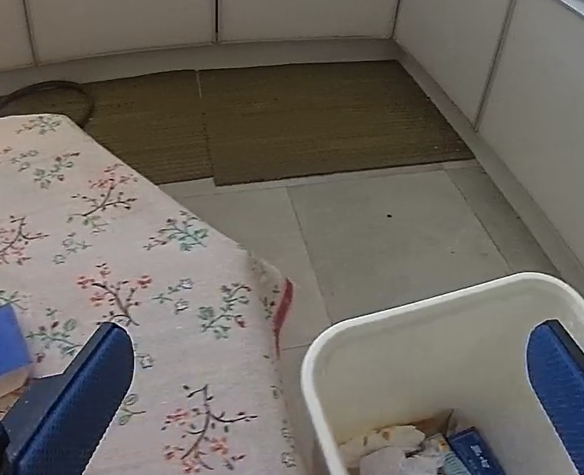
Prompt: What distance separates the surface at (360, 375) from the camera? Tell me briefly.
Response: Looks like 34.4 cm.

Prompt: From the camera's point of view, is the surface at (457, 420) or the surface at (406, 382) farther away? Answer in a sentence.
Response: The surface at (457, 420), it's more distant.

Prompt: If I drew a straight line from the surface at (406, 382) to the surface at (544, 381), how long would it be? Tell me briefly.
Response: About 31.1 cm apart.

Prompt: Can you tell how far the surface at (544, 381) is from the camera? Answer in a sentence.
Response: I'd estimate 9.5 cm.

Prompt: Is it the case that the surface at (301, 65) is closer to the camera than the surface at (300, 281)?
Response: no

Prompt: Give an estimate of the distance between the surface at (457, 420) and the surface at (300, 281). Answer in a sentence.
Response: They're about 28.8 cm apart.

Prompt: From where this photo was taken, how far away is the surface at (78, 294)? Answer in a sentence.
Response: The surface at (78, 294) sits about 31.6 cm away.

